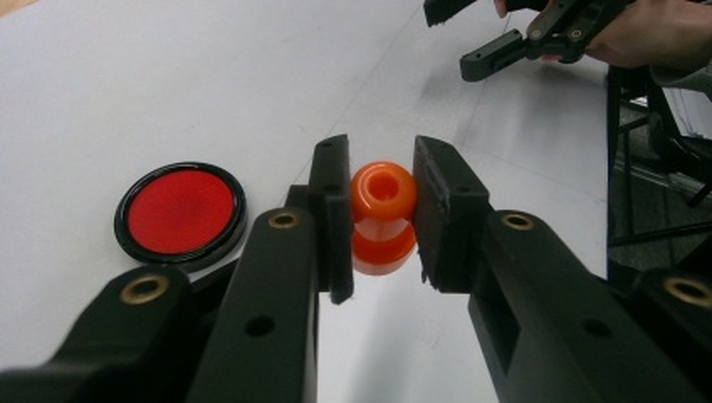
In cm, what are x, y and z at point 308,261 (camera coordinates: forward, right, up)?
(6.6, -0.9, -1.1)

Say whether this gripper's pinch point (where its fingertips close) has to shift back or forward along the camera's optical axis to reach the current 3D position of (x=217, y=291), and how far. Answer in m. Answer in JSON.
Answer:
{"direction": "back", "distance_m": 0.032}

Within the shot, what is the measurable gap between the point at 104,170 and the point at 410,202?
0.693 feet

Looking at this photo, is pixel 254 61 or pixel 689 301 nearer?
pixel 689 301

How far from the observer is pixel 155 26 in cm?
31.8

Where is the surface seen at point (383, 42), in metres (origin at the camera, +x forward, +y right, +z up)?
(0.340, 0.026, 0.149)

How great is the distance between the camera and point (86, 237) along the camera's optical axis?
0.199 metres

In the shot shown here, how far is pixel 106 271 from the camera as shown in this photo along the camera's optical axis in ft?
0.622

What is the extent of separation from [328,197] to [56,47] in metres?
0.333

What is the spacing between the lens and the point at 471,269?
0.088 meters

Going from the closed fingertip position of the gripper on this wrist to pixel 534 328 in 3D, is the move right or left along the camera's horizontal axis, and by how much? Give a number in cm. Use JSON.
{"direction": "right", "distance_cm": 2.4}

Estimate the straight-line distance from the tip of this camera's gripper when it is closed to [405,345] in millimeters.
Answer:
110

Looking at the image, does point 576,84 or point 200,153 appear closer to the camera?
point 200,153

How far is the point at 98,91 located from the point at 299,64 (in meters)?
0.152

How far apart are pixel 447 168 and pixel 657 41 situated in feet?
0.904

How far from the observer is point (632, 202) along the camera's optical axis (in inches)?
43.31

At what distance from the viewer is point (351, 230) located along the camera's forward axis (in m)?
0.086

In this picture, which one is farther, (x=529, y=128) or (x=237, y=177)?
(x=529, y=128)

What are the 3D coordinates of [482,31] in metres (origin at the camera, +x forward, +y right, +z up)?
(0.374, 0.131, 0.176)

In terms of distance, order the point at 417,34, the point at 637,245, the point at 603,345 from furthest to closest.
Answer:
the point at 637,245, the point at 417,34, the point at 603,345

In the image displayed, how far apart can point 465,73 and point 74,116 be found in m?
0.268

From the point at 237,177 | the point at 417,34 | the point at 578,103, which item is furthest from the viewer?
the point at 417,34

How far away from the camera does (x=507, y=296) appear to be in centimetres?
6.7

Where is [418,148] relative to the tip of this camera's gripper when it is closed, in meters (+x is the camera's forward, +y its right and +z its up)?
(0.000, 0.014, 0.011)

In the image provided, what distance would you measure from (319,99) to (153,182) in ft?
0.442

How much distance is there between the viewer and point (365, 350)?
180 mm

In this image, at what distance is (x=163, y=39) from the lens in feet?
1.013
